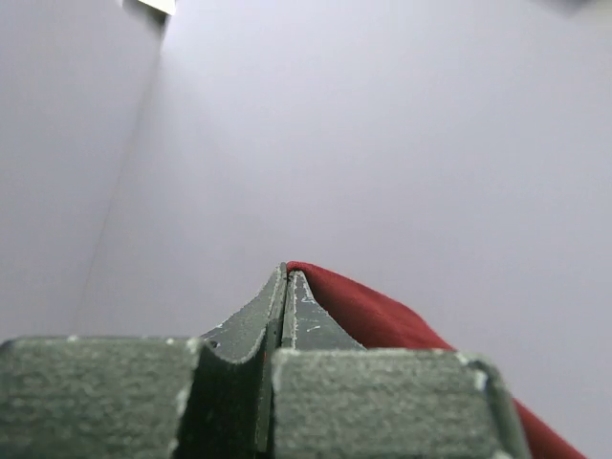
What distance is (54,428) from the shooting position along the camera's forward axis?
29mm

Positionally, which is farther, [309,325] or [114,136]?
[114,136]

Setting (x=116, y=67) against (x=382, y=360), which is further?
(x=116, y=67)

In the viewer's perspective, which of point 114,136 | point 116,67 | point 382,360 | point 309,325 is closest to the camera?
point 382,360

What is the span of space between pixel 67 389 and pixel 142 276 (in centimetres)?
73.2

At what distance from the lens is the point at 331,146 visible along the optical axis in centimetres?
67.2

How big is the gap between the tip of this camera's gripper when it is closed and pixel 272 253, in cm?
55.3

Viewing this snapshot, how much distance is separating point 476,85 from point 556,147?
17.8 centimetres

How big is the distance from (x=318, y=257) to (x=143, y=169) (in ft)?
1.175

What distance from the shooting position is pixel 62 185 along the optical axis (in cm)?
55.4

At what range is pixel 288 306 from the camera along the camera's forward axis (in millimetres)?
103

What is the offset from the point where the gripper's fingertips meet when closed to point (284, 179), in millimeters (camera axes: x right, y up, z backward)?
(-31, 113, -532)

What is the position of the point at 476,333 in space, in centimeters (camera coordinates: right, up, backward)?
(32.0, -18.8, -69.1)

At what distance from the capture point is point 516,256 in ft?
2.205

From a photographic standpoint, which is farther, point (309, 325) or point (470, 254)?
point (470, 254)

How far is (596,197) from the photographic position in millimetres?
656

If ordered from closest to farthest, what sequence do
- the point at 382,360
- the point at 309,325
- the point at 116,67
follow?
1. the point at 382,360
2. the point at 309,325
3. the point at 116,67

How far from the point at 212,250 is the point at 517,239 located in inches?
21.91

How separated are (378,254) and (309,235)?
0.131 metres

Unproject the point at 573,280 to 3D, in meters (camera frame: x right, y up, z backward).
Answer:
(0.487, -0.088, -0.671)

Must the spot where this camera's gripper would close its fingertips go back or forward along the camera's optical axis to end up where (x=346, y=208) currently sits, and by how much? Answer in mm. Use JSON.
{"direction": "forward", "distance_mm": 535}

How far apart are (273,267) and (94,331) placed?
368 millimetres

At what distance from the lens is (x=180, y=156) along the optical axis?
2.224 feet

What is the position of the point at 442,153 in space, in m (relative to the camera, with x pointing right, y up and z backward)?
(0.245, 0.140, -0.664)

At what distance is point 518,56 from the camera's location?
0.637 metres

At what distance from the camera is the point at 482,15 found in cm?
63.1

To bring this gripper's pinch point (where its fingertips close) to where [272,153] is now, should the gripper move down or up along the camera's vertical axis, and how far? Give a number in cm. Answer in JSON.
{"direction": "up", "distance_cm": 15.9}
